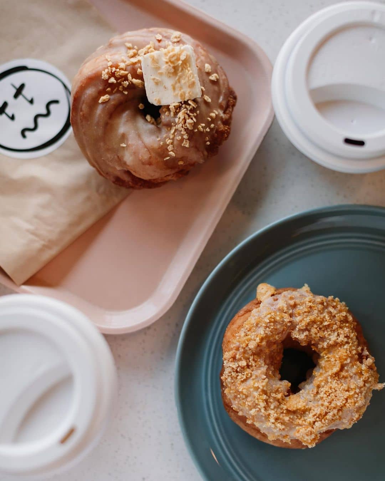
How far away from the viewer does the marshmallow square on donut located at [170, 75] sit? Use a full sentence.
The marshmallow square on donut located at [170, 75] sits 15.2in from the camera.

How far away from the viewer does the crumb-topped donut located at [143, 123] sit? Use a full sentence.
The crumb-topped donut located at [143, 123] sits 15.7in from the camera.

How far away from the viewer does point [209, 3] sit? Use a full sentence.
Point [209, 3] sits 17.4in from the camera.

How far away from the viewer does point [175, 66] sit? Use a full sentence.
Point [175, 66] sits 15.2in from the camera.

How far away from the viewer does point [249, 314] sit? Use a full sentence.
Point [249, 314] sits 16.2in from the camera.

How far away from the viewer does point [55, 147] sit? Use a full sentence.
Point [55, 147] sits 16.9in from the camera.

